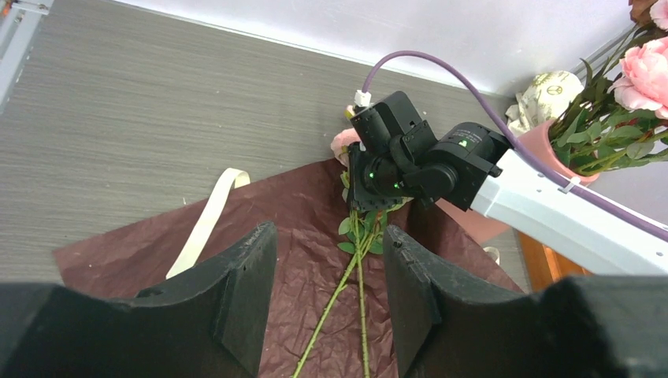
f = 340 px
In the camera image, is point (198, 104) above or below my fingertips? above
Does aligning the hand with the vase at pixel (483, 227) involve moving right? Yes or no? yes
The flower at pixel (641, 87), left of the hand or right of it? right
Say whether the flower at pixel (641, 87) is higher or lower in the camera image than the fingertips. higher
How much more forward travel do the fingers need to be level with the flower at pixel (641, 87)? about 6.8 in
